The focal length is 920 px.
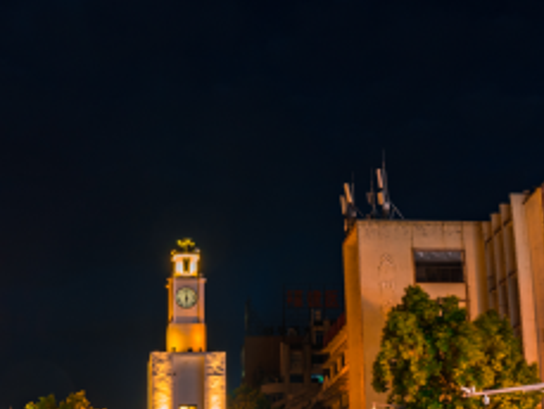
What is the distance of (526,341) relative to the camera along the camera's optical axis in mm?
54889

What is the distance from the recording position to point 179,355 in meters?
57.5

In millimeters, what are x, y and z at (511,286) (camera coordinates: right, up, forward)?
(14599, -5159, 57857)

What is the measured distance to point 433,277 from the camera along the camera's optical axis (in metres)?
63.1

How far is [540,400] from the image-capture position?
50.3m

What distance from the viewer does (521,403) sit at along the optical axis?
140 feet

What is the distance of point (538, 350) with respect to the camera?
54804 millimetres

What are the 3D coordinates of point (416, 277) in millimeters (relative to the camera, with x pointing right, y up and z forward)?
(9583, -4960, 62534)

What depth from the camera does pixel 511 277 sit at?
57.8 m

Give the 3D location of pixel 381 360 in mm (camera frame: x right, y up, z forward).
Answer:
(5034, -7294, 42948)

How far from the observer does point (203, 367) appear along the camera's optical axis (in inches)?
2264

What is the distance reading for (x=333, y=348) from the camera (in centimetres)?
7758
